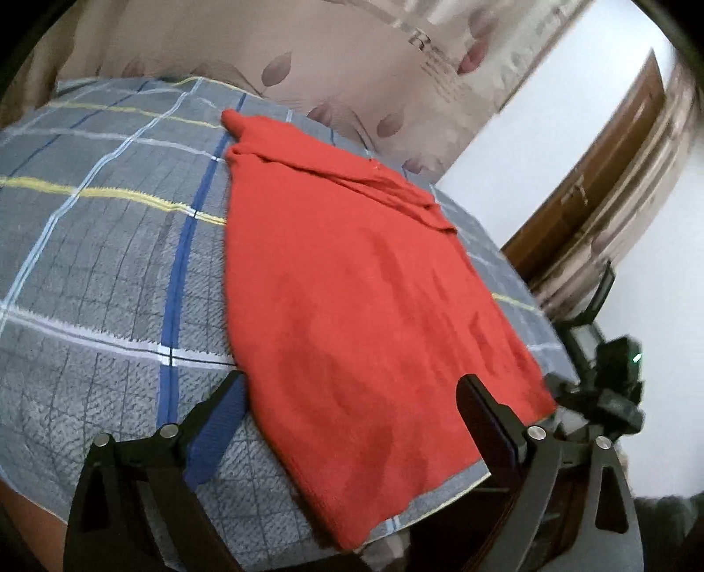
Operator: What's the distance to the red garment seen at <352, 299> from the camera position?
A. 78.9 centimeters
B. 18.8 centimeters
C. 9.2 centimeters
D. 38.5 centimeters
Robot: B.
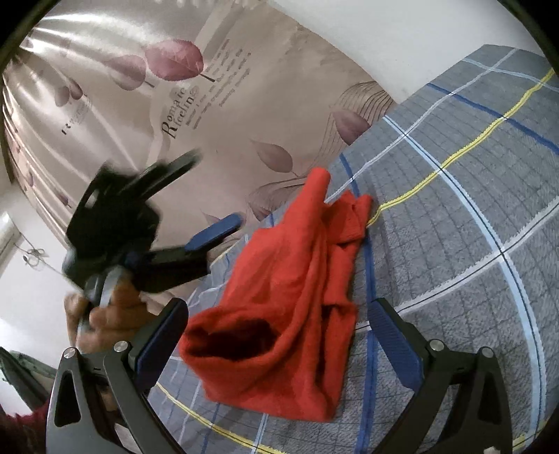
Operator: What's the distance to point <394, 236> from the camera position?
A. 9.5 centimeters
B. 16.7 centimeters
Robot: B.
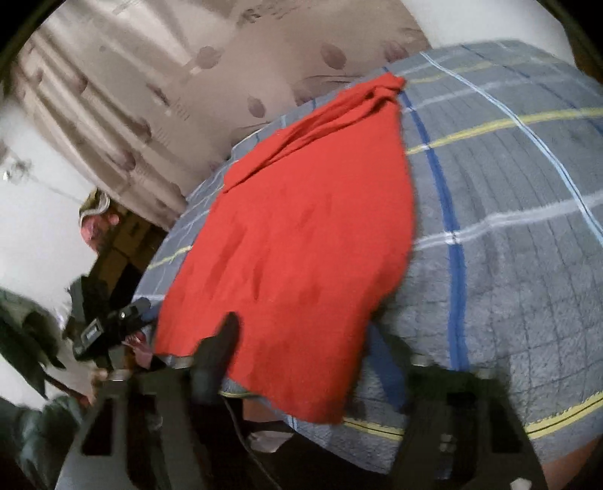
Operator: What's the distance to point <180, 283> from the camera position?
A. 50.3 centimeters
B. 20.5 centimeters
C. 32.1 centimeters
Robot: C.
